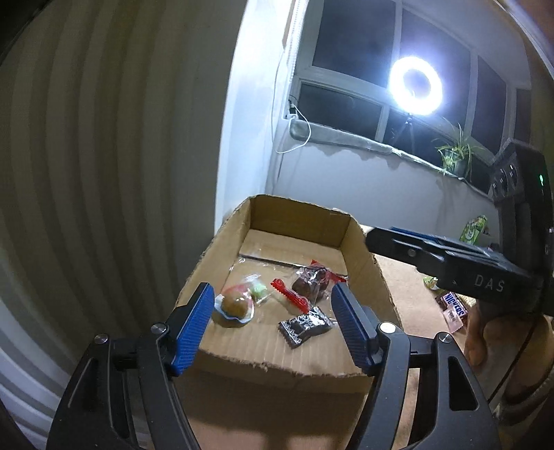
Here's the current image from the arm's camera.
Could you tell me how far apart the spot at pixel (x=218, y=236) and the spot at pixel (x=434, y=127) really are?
190.2 centimetres
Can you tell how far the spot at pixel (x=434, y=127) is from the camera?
121.6 centimetres
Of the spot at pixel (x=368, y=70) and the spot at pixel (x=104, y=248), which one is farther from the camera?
The spot at pixel (x=368, y=70)
